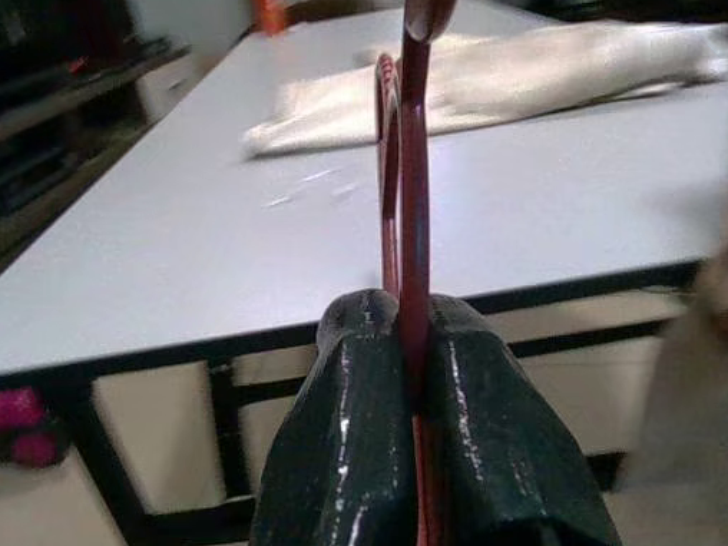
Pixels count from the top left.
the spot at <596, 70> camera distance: 58 centimeters
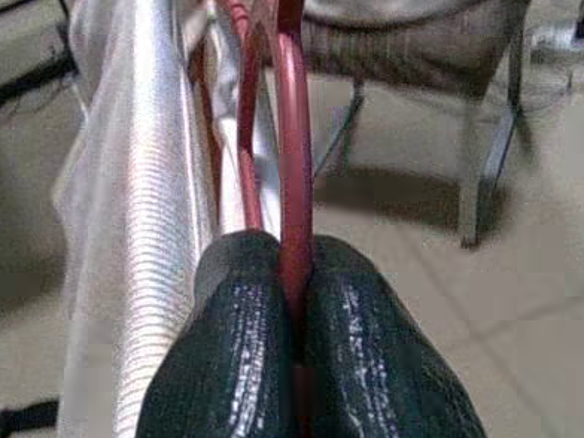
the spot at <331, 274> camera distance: 8 centimeters
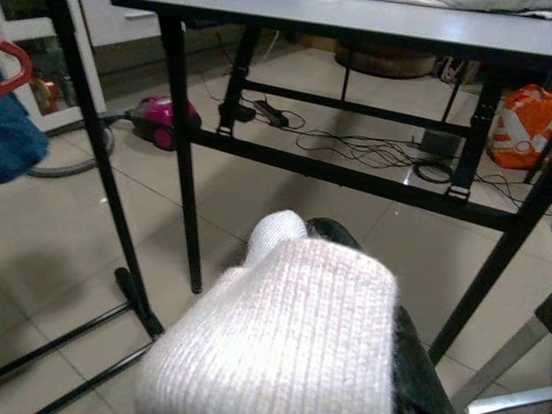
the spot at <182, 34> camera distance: 59 centimeters
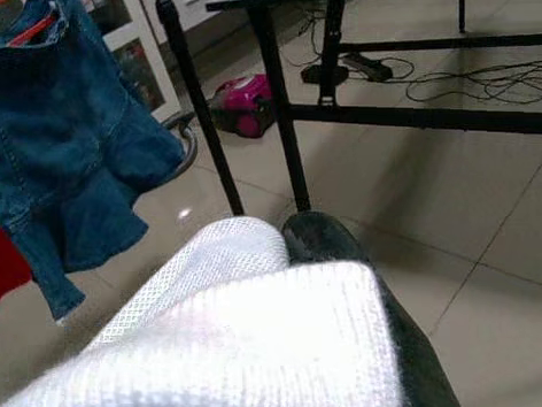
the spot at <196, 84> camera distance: 67 centimeters
